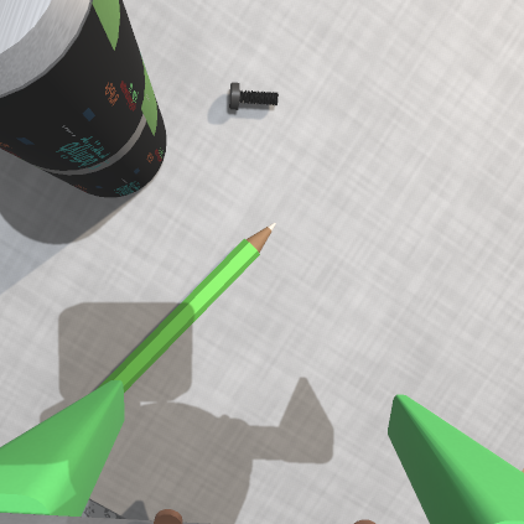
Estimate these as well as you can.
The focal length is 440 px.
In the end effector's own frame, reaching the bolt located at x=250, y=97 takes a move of 2 millimeters left, 96 millimeters up and 103 millimeters forward.
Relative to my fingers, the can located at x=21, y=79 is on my left.
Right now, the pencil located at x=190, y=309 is 82 millimeters from the gripper tips.
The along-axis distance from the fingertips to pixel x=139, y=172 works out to 69 millimeters.
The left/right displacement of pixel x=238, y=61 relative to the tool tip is 8 millimeters left.
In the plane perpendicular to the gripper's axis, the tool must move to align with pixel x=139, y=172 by 47 millimeters left and 65 millimeters up.
